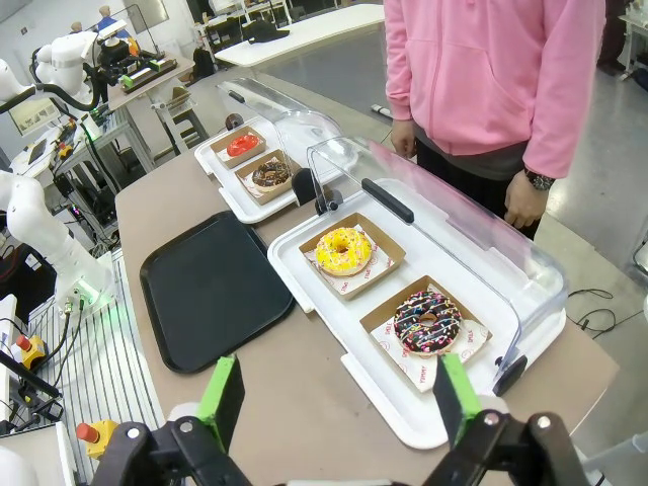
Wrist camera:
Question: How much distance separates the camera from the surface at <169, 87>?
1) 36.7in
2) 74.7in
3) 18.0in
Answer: 2)

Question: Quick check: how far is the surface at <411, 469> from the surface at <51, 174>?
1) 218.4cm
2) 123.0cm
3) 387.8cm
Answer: 1)

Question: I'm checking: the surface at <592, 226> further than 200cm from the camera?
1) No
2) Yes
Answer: 1)

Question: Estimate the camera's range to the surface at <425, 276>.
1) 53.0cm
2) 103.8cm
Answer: 1)

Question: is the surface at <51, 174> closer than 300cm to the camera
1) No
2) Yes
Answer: 2)

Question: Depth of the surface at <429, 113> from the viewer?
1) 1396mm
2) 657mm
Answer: 2)

